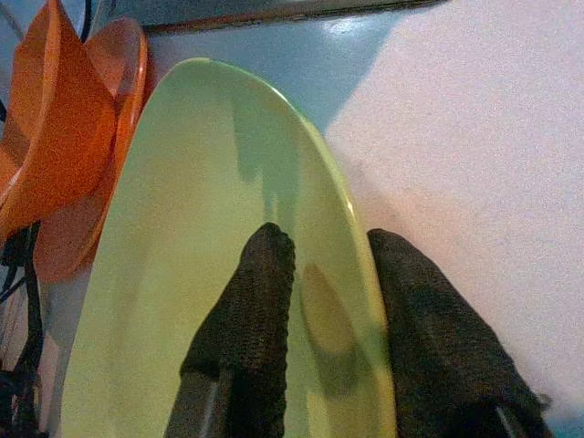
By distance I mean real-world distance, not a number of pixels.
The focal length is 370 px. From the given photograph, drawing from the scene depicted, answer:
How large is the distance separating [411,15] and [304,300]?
97 mm

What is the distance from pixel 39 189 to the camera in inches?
8.67

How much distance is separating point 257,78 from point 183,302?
10.5 cm

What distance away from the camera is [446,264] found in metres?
0.09

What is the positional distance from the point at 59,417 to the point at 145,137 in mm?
238

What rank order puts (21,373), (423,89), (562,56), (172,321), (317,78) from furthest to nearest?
(21,373) > (172,321) > (317,78) > (423,89) > (562,56)

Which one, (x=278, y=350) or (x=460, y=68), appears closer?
(x=278, y=350)

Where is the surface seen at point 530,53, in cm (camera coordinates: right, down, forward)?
(6.1, -4.3, 9.4)

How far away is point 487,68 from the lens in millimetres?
100

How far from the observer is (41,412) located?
0.31 metres

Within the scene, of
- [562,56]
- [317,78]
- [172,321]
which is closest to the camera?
[562,56]

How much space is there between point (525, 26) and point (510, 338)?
0.261 feet

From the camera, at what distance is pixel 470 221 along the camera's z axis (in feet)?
0.31

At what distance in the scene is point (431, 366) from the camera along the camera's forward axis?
0.199 ft

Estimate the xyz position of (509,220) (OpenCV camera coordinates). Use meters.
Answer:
(0.053, 0.000, 0.089)

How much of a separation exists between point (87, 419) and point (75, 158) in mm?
157

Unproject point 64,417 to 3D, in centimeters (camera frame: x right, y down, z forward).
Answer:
(-13.4, 11.6, 21.5)

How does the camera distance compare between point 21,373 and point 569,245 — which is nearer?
point 569,245

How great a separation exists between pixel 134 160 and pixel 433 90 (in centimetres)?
16.4

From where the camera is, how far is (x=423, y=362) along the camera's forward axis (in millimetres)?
62

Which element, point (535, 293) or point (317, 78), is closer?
point (535, 293)

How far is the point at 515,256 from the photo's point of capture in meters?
0.09

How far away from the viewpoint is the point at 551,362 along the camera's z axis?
79 mm
